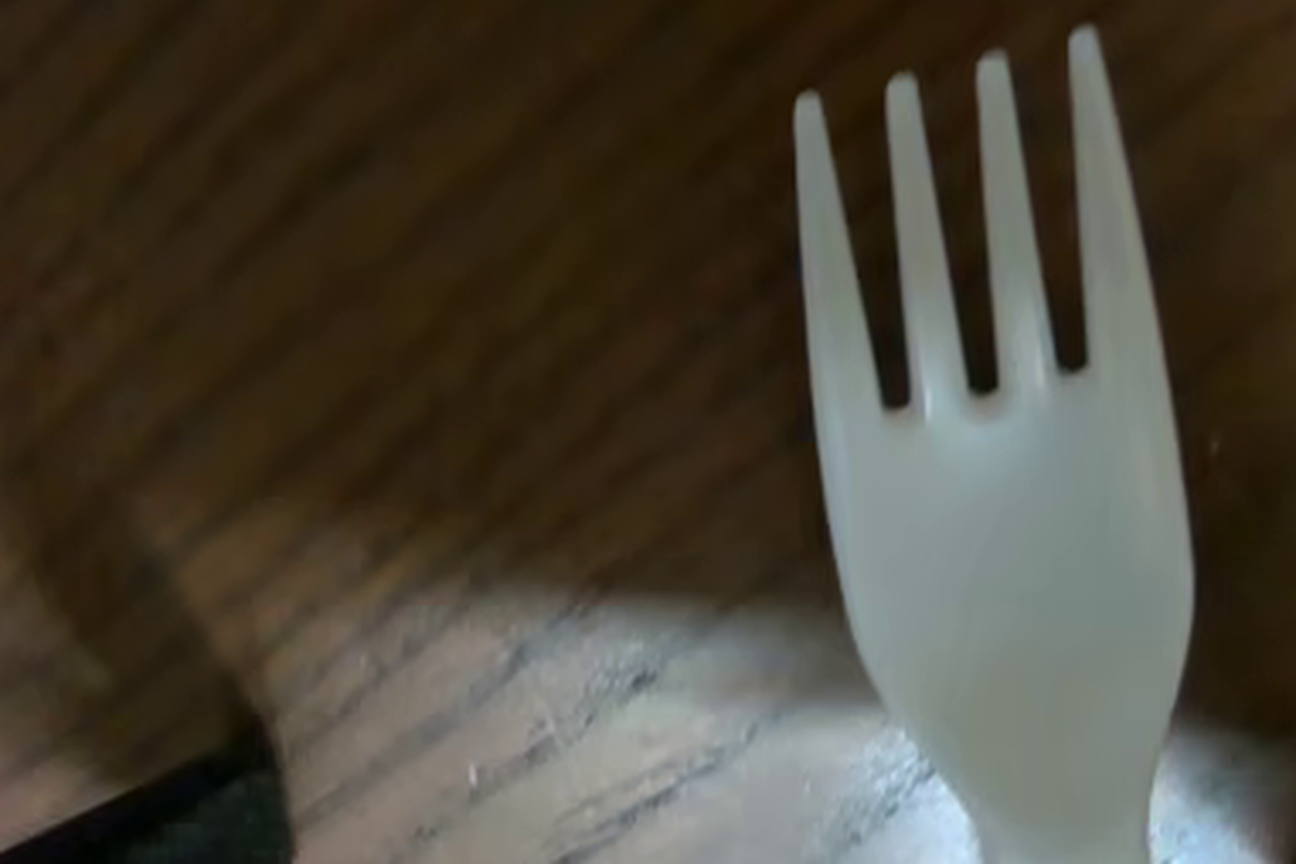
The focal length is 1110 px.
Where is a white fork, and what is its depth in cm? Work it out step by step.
Location: (1005, 494)
Edges: (844, 590), (1184, 538)
Size in the image = sqrt((1184 - 844)**2 + (590 - 538)**2) = 344 px
Actual size ~ 2.6 cm
Depth = focal length * actual size / size in the image = 1110 * 2.6 / 344 = 8.4 cm
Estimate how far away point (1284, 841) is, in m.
0.10
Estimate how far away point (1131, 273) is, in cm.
7.9
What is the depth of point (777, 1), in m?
0.07
